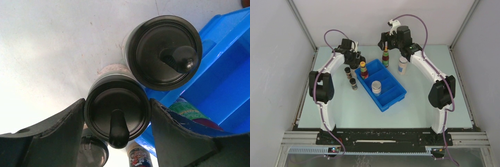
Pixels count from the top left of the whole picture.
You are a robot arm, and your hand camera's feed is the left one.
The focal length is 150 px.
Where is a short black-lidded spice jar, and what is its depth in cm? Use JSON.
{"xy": [116, 118], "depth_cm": 11.7}
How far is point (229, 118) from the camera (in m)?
0.253
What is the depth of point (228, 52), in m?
0.223
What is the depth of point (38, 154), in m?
0.062
